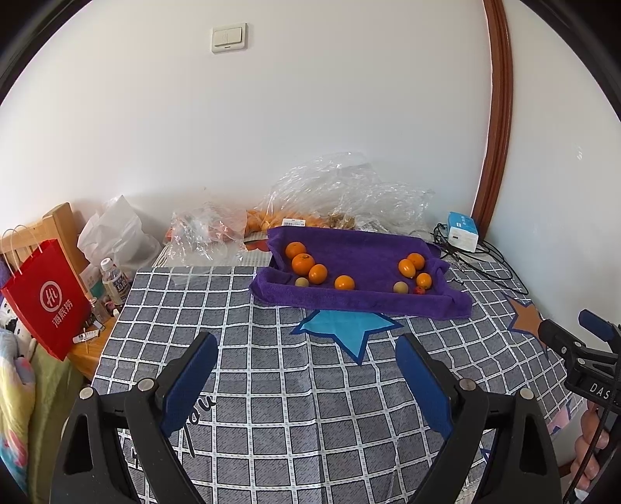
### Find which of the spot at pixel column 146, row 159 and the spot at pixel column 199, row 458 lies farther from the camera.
the spot at pixel column 146, row 159

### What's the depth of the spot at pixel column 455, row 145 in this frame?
54.9 centimeters

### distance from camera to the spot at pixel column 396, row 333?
34.4 centimeters

